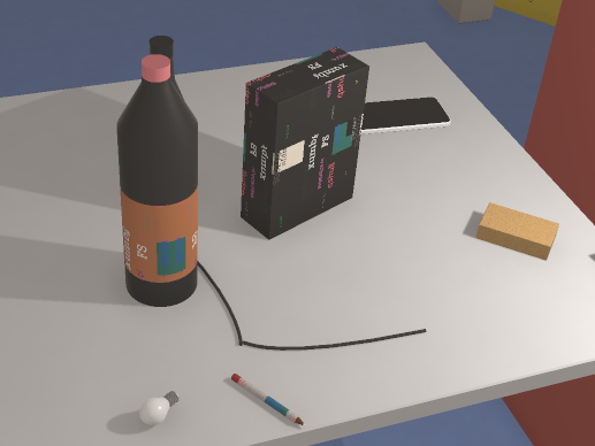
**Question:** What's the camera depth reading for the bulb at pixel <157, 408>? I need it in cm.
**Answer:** About 101.6 cm from the camera.

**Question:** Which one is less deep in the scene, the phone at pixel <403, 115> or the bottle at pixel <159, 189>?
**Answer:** The bottle, I think.

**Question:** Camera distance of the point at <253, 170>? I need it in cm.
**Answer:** It's roughly 124.1 cm from the lens.

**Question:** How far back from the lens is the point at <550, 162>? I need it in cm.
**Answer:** About 191.7 cm from the camera.

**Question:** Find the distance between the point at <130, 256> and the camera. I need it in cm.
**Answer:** It's roughly 113.7 cm from the lens.

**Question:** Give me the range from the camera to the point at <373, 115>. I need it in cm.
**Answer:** Depth: 151.3 cm.

